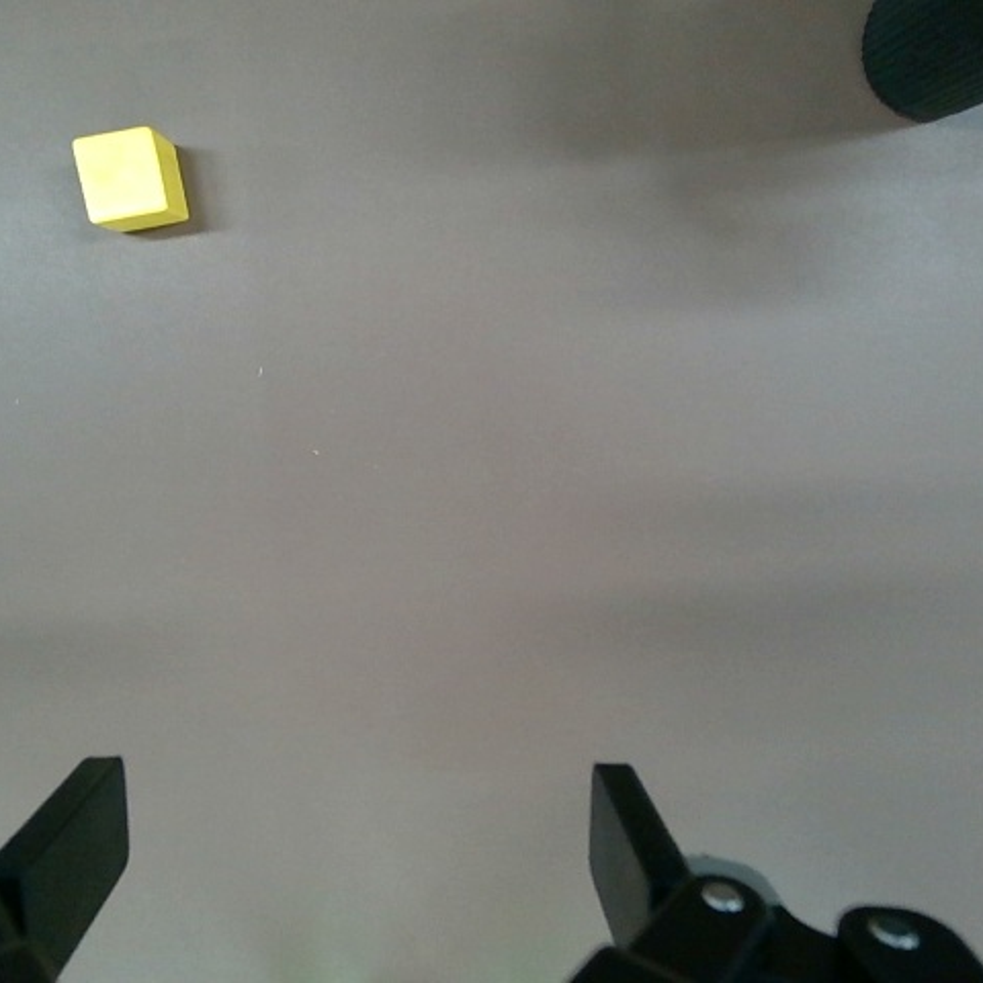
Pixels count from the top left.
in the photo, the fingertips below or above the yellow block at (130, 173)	below
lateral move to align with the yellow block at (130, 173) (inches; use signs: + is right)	-6.3
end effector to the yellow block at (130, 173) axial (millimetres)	337
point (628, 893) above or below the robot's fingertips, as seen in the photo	below
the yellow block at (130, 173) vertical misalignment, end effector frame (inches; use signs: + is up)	8.5
